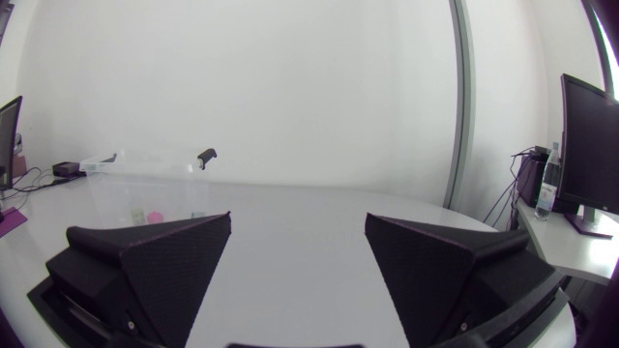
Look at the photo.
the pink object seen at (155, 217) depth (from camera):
33.6 centimetres.
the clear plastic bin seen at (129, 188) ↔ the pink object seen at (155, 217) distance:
7.4 centimetres.
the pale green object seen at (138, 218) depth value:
33.2 centimetres.
